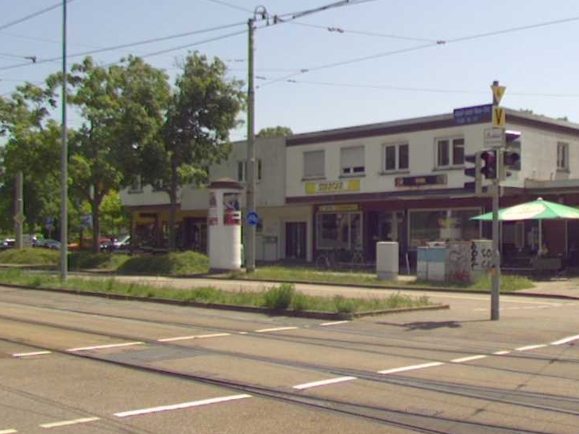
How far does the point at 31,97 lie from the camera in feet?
146

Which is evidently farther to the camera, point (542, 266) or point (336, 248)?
point (336, 248)

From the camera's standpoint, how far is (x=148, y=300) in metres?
20.1

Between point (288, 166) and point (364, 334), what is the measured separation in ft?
98.8

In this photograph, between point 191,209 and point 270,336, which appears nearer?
point 270,336

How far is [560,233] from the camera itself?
33.7 m

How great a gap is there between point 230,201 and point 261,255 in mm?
11926

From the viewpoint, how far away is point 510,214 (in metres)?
29.9

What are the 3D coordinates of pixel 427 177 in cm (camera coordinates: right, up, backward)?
(631, 176, -3557)

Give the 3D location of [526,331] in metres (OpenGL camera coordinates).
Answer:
(4.00, -1.88, -13.01)

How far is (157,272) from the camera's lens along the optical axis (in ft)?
125

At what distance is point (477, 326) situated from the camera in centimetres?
1392

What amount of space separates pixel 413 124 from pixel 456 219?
311 inches

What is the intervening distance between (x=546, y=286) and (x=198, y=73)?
21347 mm

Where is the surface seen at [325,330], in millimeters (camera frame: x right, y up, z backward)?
(661, -1952, -14000)

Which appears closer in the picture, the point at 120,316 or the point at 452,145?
the point at 120,316

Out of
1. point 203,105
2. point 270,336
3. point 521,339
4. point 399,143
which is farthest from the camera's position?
point 203,105

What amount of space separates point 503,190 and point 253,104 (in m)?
11.3

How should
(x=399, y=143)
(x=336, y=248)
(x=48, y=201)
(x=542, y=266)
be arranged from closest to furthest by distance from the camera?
(x=542, y=266)
(x=399, y=143)
(x=336, y=248)
(x=48, y=201)

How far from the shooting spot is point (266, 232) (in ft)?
156

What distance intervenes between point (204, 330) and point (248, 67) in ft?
71.8

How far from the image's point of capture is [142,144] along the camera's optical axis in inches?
1529

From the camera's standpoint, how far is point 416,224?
3967cm
